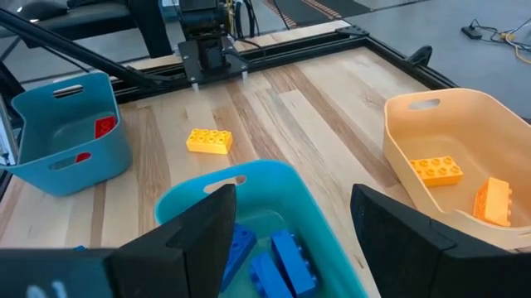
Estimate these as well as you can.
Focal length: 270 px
**Question:** What's the camera's distance to the yellow block @ 209,141 (centimetres)?
**Answer:** approx. 40.6 centimeters

**Question:** Please check if the yellow block @ 209,141's width goes beyond 6.9 centimeters.
**Answer:** no

**Question:** Need the yellow block @ 209,141's length. (in centimetres)
**Answer:** approx. 6.9 centimeters

